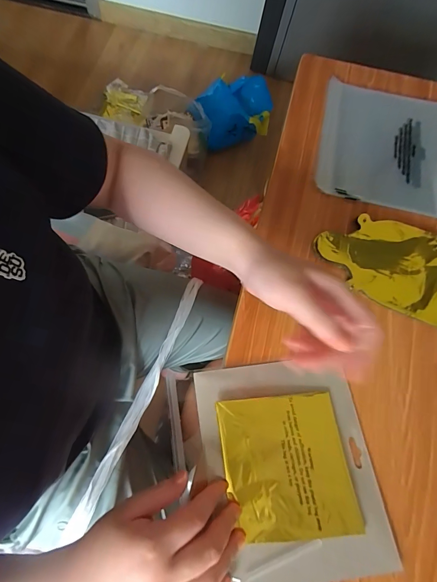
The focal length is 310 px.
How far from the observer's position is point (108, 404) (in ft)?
1.744

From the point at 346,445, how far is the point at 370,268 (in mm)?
198

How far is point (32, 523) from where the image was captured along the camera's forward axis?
1.375 ft

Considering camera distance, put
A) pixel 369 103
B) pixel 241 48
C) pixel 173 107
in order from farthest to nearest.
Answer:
1. pixel 241 48
2. pixel 173 107
3. pixel 369 103

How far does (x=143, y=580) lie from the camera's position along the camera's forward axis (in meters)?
0.242

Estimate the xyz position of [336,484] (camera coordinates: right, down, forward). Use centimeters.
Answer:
(10.9, 18.6, 32.1)

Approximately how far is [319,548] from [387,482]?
0.092m

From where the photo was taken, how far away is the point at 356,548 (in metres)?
0.306

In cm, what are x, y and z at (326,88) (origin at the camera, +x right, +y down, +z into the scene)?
(15.3, -29.8, 46.8)

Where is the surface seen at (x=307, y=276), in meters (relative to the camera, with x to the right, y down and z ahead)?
(0.067, -0.012, 0.256)

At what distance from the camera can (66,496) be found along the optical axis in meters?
0.449

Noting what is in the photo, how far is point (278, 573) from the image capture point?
0.964ft

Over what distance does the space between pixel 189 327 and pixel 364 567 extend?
38.5 cm

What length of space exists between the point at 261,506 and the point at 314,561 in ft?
0.198

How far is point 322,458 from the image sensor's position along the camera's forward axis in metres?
0.326

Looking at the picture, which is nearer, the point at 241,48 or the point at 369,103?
the point at 369,103

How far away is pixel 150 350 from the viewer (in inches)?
22.20

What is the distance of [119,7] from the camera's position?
1.427 m

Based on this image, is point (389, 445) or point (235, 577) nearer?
point (235, 577)

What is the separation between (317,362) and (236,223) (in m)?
0.174

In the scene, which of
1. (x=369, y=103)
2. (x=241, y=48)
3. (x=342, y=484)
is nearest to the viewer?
(x=342, y=484)

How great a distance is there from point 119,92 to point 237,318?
143.7 centimetres

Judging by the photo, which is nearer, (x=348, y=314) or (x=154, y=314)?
(x=348, y=314)
